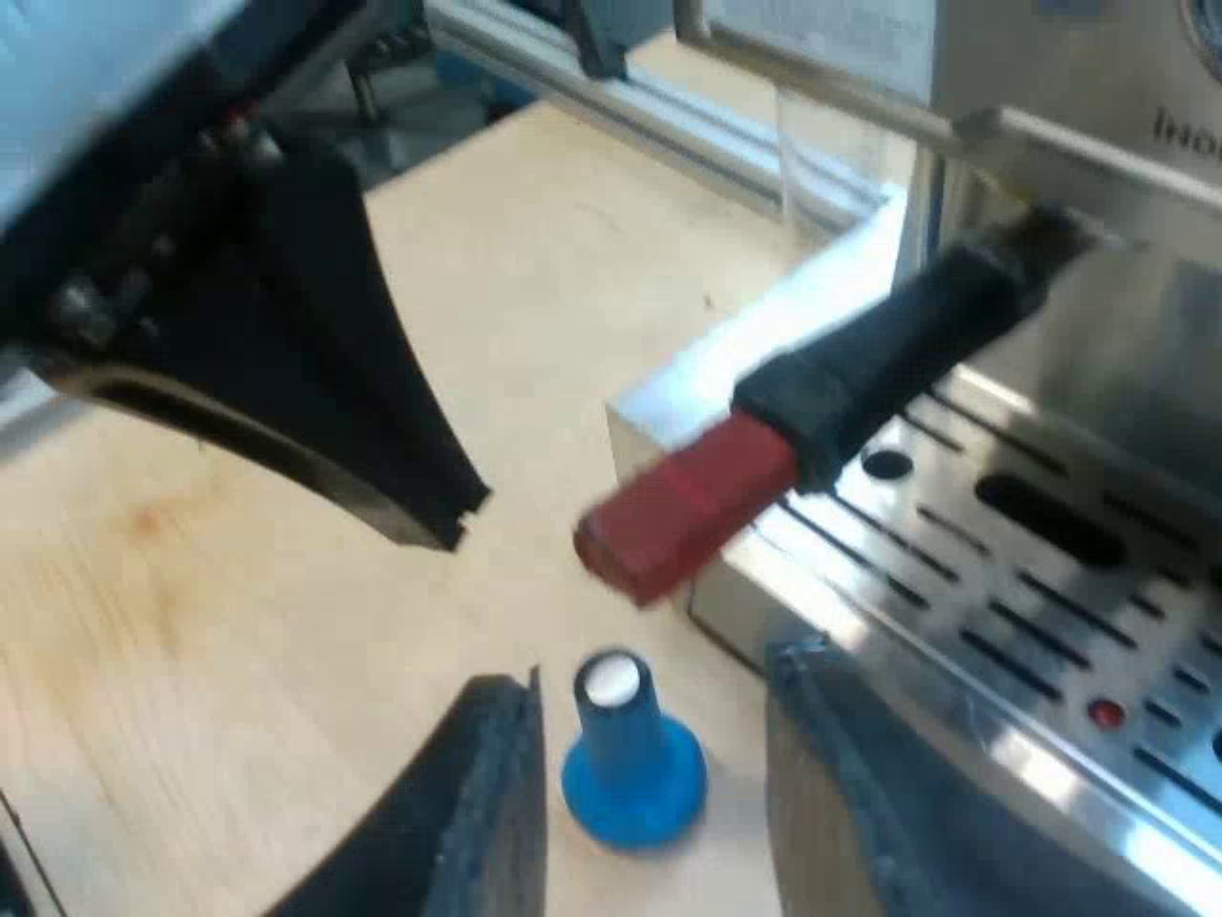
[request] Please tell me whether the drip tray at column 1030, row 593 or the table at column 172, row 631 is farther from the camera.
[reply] the table
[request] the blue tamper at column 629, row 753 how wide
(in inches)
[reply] 1.8 inches
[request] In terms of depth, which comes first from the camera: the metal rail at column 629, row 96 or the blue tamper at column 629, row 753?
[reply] the blue tamper
